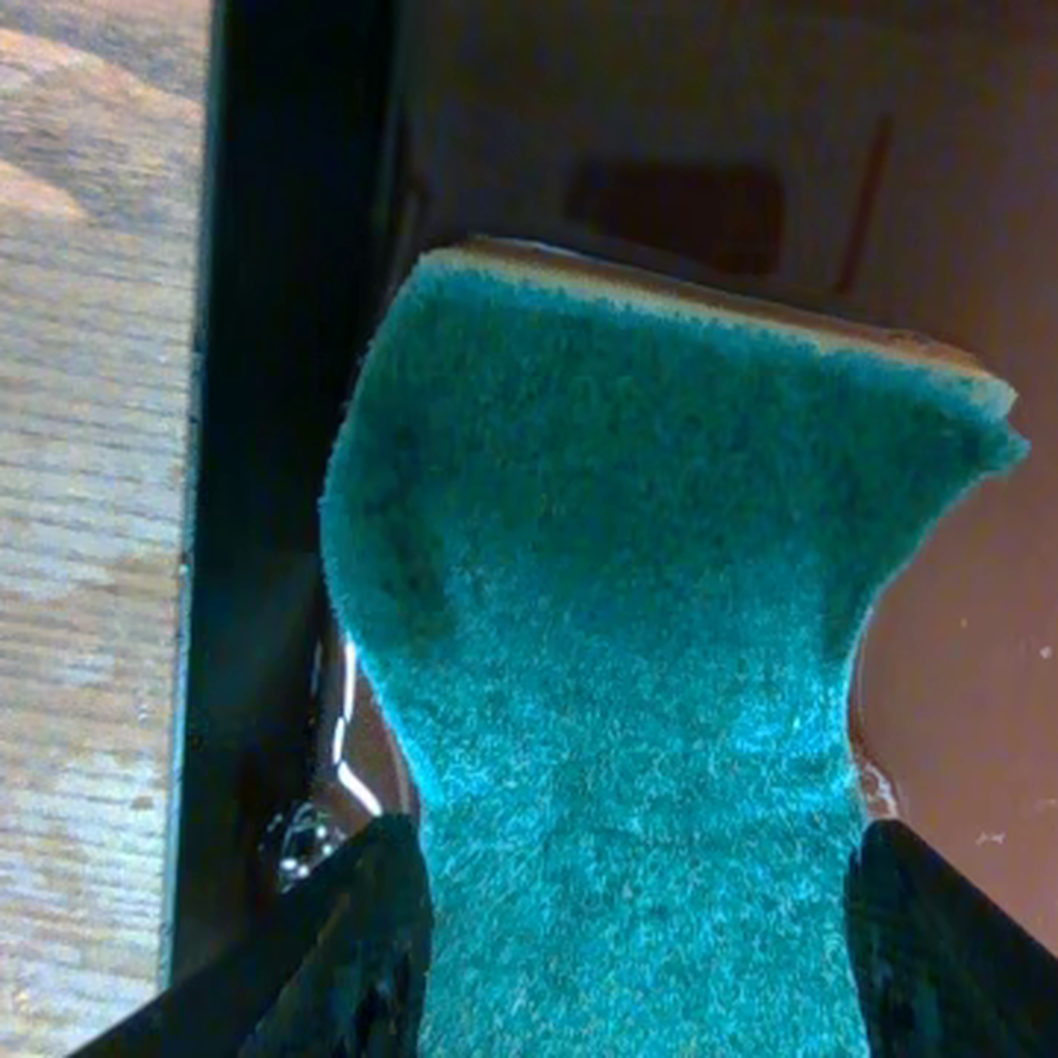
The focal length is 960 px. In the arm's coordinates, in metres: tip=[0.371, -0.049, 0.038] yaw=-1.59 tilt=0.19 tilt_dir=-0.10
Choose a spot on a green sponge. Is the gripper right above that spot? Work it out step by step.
Green sponge: at (648, 465)
Spot straight below the gripper: (630, 771)
Gap right in the picture ≈ 0.001 m
Gap up in the picture ≈ 0.037 m
Picture right, in the arm's axes = (cos(yaw), sin(yaw)) = (cos(-1.59), sin(-1.59)) = (-0.019, -1.000)
Picture up, in the arm's axes = (-sin(yaw), cos(yaw)) = (1.000, -0.019)
Move = gap right × picture right + gap up × picture up = 0.001 × (-0.019, -1.000) + 0.037 × (1.000, -0.019) = (0.037, -0.002) m
New position = tip + move = (0.371, -0.049) + (0.037, -0.002) = (0.408, -0.051) m
Distance to move = √(0.037² + (-0.002)²) = 0.037 m
Lined up (within 0.02 m)? 0.037 ≥ 0.02, so no
